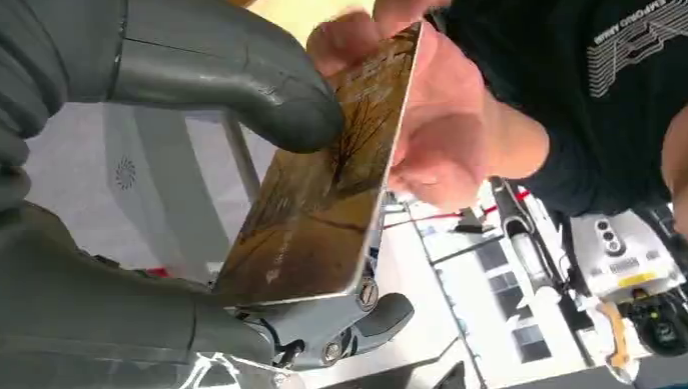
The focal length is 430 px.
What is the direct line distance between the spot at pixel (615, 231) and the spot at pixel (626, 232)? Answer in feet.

0.1

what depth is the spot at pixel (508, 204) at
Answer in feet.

6.0

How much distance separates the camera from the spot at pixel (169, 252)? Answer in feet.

3.8

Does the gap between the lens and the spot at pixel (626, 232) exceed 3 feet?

Yes

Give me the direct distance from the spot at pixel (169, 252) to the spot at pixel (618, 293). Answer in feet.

4.9

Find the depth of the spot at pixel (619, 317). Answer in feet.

5.1

